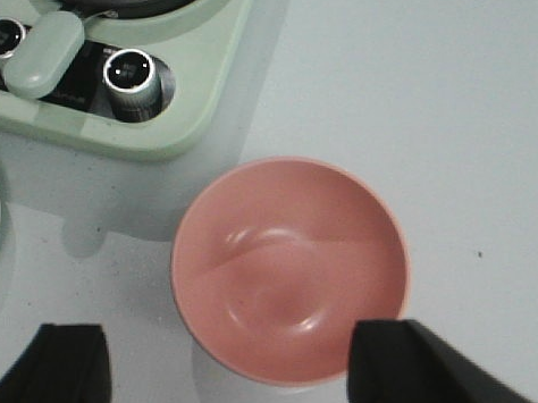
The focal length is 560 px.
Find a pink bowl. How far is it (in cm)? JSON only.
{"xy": [289, 253], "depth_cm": 37.2}
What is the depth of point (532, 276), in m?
0.371
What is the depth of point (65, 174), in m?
0.405
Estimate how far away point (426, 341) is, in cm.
9.8
